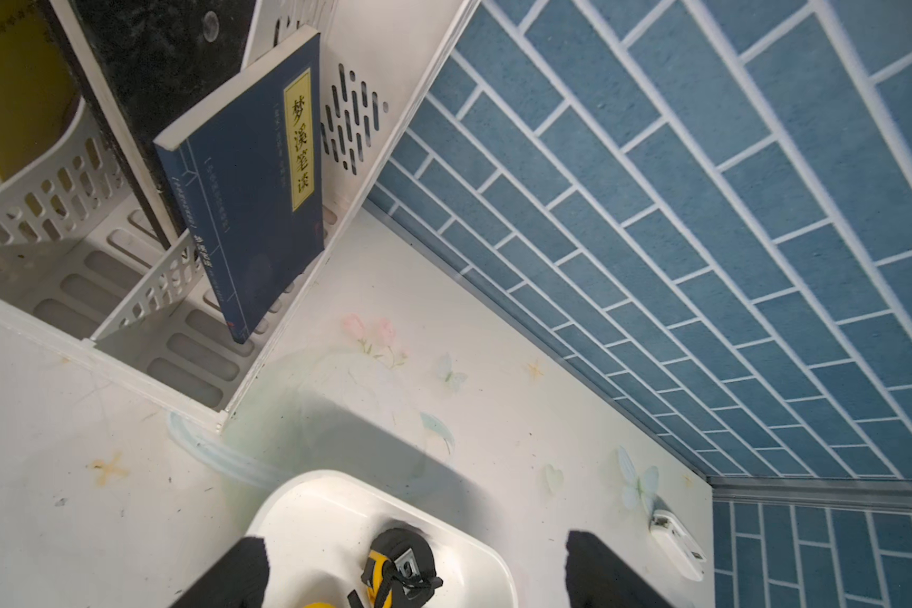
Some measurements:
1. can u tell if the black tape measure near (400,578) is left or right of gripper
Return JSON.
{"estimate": "left"}
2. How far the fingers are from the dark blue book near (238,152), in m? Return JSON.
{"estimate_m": 0.204}
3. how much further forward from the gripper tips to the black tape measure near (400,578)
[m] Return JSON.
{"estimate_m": 0.124}
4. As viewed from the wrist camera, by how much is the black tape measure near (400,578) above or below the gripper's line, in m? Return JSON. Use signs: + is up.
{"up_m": -0.223}
